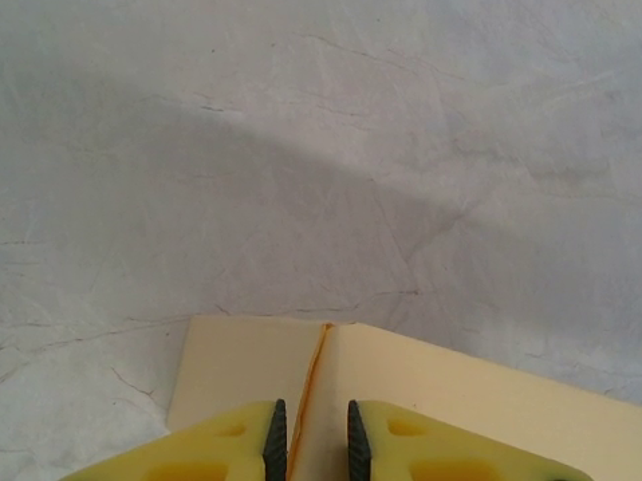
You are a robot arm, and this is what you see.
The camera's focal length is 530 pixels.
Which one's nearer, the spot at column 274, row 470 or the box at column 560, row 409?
the spot at column 274, row 470
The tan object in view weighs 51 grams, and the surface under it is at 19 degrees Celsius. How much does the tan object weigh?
The tan object weighs 51 grams.
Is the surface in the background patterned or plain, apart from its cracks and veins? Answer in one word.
Plain
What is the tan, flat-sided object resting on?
The tan object is resting on a pale grey surface with thin, crack-like lines.
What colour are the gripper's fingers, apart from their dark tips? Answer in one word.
Yellow
